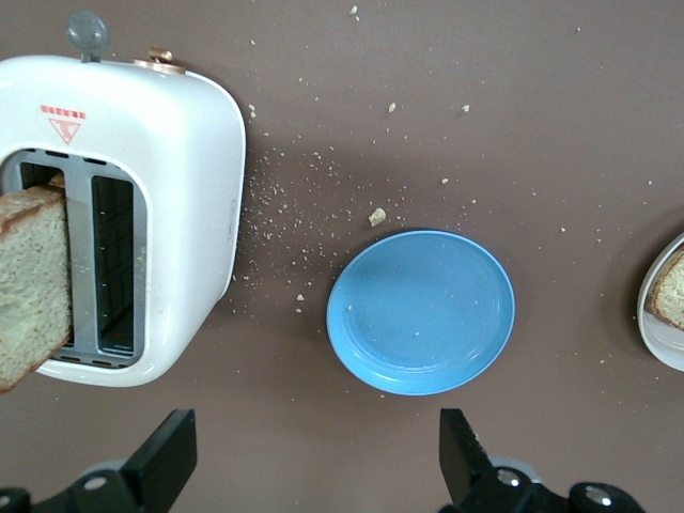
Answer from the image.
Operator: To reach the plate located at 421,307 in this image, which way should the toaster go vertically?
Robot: Down.
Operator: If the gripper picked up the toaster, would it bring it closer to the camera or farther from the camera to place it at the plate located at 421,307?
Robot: Farther.
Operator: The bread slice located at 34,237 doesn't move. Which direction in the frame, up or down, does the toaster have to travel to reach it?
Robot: Down.
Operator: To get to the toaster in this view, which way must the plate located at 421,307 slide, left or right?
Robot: Left.
